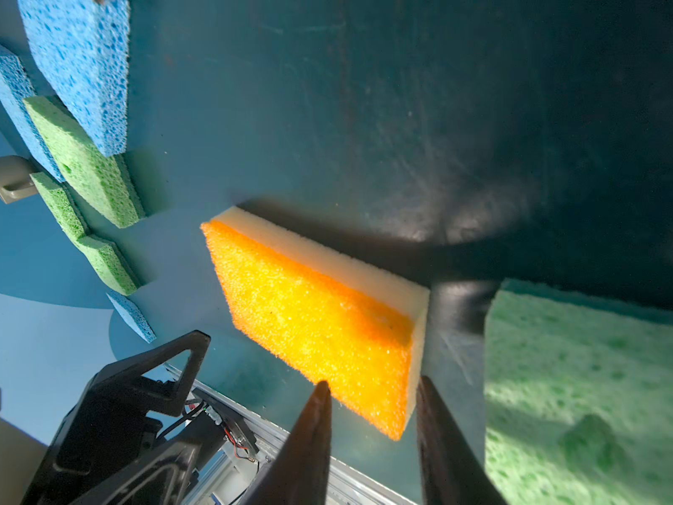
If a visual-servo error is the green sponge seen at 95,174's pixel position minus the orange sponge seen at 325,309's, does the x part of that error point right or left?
left
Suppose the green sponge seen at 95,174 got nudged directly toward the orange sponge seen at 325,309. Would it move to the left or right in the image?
right
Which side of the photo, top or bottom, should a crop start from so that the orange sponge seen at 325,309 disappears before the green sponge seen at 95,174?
bottom
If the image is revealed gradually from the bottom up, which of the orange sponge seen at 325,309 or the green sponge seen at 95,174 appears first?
the orange sponge
